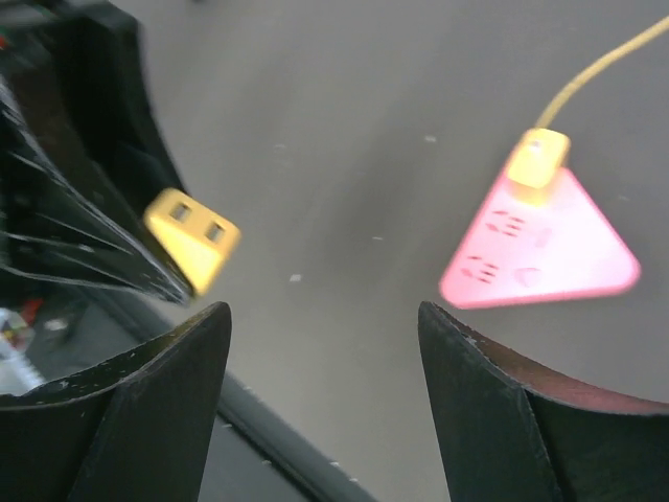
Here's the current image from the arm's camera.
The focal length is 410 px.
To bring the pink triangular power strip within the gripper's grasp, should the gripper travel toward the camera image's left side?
no
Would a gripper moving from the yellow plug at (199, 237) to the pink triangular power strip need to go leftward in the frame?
no
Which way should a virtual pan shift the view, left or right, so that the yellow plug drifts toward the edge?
right
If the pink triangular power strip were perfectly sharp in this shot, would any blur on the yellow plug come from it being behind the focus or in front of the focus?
in front of the focus
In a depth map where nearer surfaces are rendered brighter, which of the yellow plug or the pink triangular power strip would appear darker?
the pink triangular power strip
